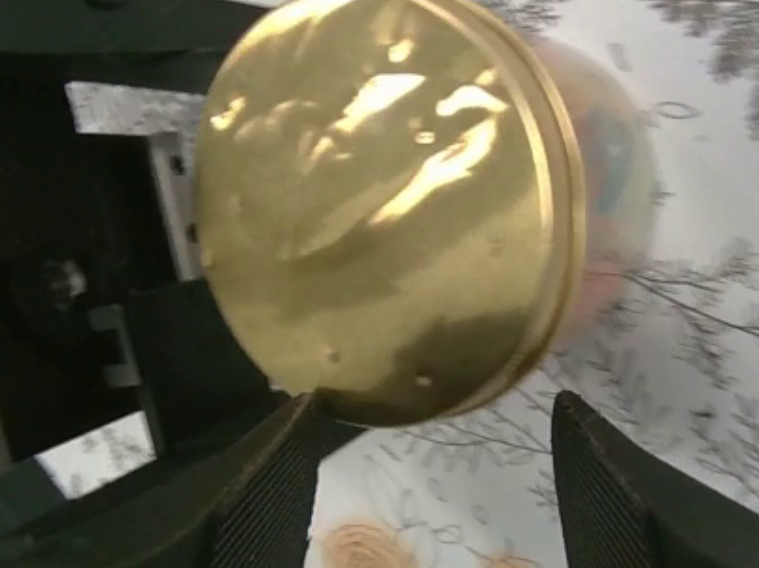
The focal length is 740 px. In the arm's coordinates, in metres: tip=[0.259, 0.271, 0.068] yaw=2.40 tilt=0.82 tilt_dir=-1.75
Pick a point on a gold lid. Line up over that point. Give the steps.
Gold lid: pixel (389, 200)
Going straight down, the gripper lands at: (435, 407)
Error right in the image ≈ -0.002 m
Error up in the image ≈ 0.042 m
Image right, in the arm's axes = (cos(yaw), sin(yaw)) = (cos(2.40), sin(2.40)) = (-0.737, 0.675)
Image up, in the arm's axes = (-sin(yaw), cos(yaw)) = (-0.675, -0.737)
Move = error right × image right + error up × image up = -0.002 × (-0.737, 0.675) + 0.042 × (-0.675, -0.737) = (-0.027, -0.032) m
Goal = tip + move = (0.259, 0.271) + (-0.027, -0.032) = (0.232, 0.239) m
Length of the move = √((-0.027)² + (-0.032)²) = 0.042 m
Lined up to begin with (within 0.02 m)? 0.042 ≥ 0.02, so no
